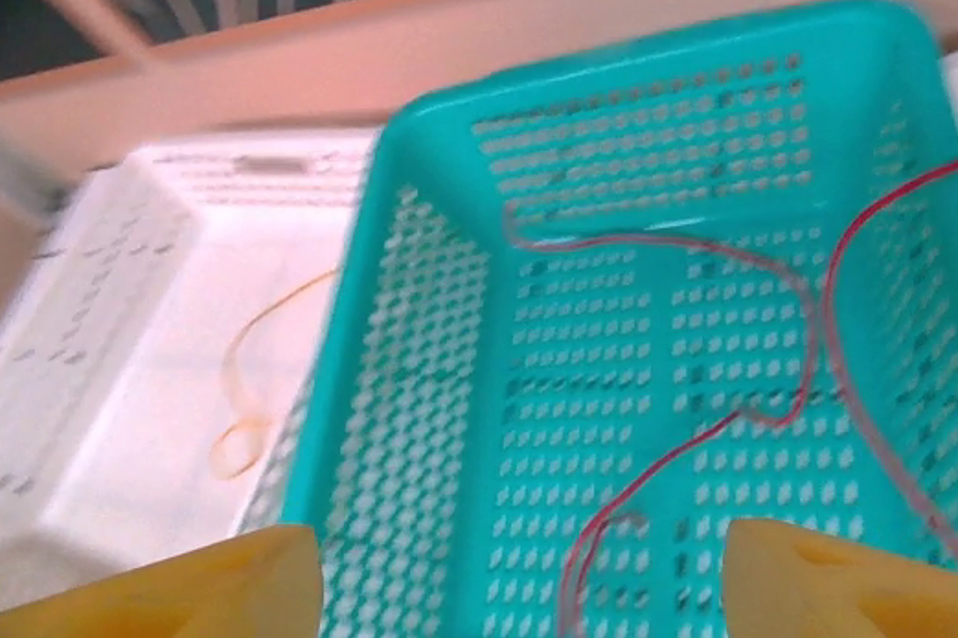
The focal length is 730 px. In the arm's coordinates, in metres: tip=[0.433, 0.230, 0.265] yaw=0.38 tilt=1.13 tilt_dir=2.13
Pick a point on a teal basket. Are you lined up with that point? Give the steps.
Teal basket: pixel (499, 385)
Where the gripper would land if lowered straight down: below the image
Gap right in the image ≈ -0.101 m
Gap up in the image ≈ 0.166 m
Image right, in the arm's axes = (cos(yaw), sin(yaw)) = (cos(0.38), sin(0.38)) = (0.929, 0.371)
Image up, in the arm's axes = (-sin(yaw), cos(yaw)) = (-0.371, 0.929)
Move = gap right × image right + gap up × image up = -0.101 × (0.929, 0.371) + 0.166 × (-0.371, 0.929) = (-0.155, 0.117) m
New position = tip + move = (0.433, 0.230) + (-0.155, 0.117) = (0.278, 0.347) m
Length of the move = √((-0.155)² + 0.117²) = 0.194 m
Lined up (within 0.02 m)? 0.194 ≥ 0.02, so no
